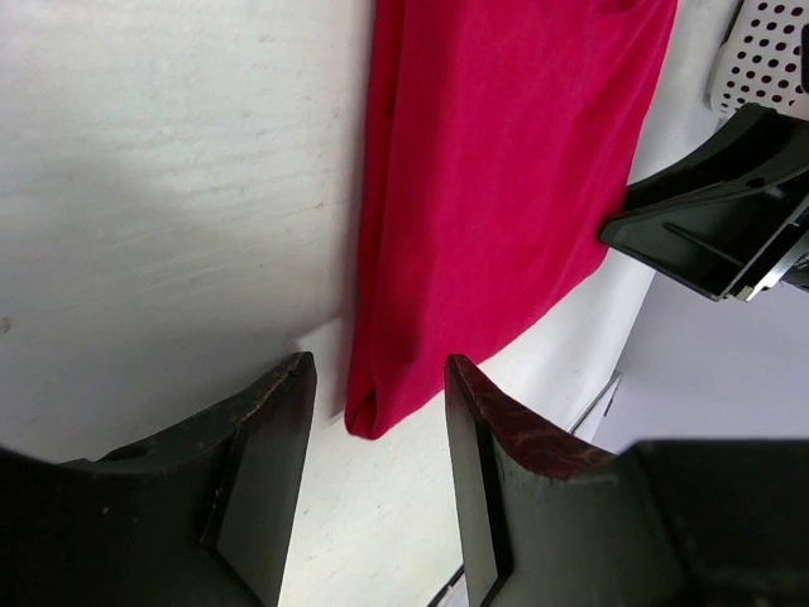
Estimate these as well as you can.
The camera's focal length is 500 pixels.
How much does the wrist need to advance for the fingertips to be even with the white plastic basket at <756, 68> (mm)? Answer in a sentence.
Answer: The axial distance from the jaws to the white plastic basket at <756, 68> is 314 millimetres.
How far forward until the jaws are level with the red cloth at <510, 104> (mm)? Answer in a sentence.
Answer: Along the gripper's pointing direction, the red cloth at <510, 104> lies ahead of the fingertips by 70 millimetres.
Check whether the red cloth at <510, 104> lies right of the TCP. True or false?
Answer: True.
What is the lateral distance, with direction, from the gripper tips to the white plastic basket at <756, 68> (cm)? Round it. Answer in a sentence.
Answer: The left/right gap between the gripper fingers and the white plastic basket at <756, 68> measures 29 centimetres right.
